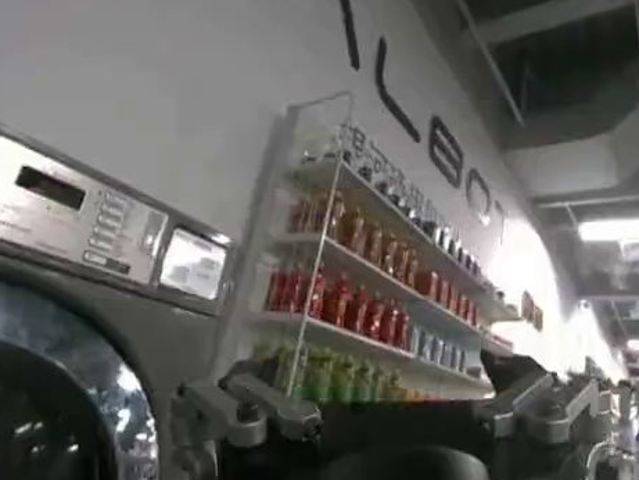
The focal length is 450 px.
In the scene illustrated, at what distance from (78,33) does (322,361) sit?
142.2 centimetres

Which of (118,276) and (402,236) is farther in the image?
(402,236)

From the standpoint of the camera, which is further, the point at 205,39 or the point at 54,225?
the point at 205,39

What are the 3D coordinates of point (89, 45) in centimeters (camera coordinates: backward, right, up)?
(-156.1, -75.2, 63.9)

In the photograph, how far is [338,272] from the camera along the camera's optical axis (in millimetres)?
1931

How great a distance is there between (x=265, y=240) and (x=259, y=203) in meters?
0.20

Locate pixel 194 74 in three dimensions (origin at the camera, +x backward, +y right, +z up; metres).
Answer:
(-1.870, -0.495, 0.661)

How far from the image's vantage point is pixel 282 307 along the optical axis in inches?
69.81

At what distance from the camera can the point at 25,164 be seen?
525 millimetres

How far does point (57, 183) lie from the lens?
21.58 inches

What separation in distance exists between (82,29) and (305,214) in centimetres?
99.0

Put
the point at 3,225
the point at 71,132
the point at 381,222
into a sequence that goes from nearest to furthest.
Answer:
the point at 3,225
the point at 71,132
the point at 381,222

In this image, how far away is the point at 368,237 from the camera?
205.7cm

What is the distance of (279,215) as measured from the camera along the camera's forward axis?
6.563 feet

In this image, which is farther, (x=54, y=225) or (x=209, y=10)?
(x=209, y=10)

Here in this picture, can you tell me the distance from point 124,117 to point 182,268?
1.14 metres

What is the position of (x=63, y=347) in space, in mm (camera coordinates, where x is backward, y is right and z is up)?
(-560, -303, -128)

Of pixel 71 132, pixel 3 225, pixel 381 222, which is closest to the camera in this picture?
pixel 3 225

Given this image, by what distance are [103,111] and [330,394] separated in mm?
1317

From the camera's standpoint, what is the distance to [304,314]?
1672mm

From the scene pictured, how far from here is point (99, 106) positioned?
1.56 metres

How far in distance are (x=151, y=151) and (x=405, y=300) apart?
1.33m

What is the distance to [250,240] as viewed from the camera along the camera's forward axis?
6.479 ft
